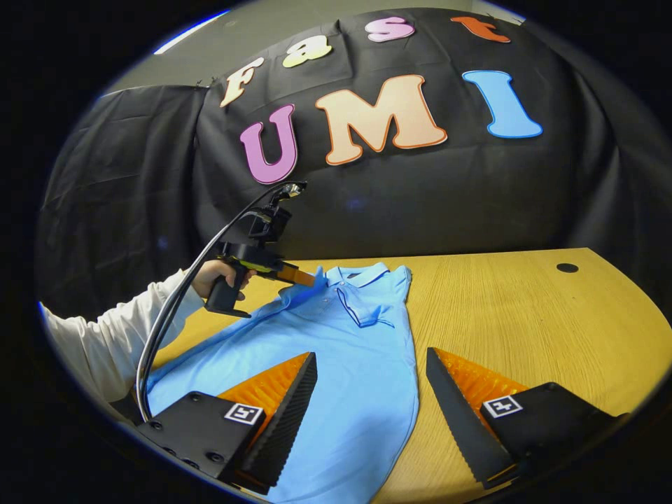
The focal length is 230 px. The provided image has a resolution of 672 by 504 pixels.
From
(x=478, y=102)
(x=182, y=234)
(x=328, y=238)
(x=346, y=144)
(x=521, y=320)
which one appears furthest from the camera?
(x=182, y=234)

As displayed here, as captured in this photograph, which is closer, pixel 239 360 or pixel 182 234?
pixel 239 360

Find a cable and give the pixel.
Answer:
(194, 273)

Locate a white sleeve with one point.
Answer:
(110,329)

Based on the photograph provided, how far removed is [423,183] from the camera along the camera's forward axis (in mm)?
542

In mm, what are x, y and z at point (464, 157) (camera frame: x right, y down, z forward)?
(320, -283, 461)

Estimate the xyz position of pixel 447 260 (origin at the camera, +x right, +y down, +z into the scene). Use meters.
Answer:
(0.289, 0.025, 0.531)

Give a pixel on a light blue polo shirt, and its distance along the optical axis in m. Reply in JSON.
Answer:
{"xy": [334, 364], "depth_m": 0.267}

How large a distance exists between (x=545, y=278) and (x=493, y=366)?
0.284 meters

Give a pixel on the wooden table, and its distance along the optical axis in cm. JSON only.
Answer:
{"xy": [537, 315], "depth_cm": 21.6}

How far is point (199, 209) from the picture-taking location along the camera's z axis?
96.3cm

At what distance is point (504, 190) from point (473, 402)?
58.6cm

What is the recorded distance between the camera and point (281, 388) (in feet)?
0.306

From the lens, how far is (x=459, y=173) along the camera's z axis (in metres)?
0.484

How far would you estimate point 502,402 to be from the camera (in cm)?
5.0

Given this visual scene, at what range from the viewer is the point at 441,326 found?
0.285m

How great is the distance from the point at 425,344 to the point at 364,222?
0.480m

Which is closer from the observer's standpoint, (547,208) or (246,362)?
(246,362)

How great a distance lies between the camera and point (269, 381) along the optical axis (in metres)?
0.100

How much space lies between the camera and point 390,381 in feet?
0.696

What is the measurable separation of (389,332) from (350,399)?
5.55 inches
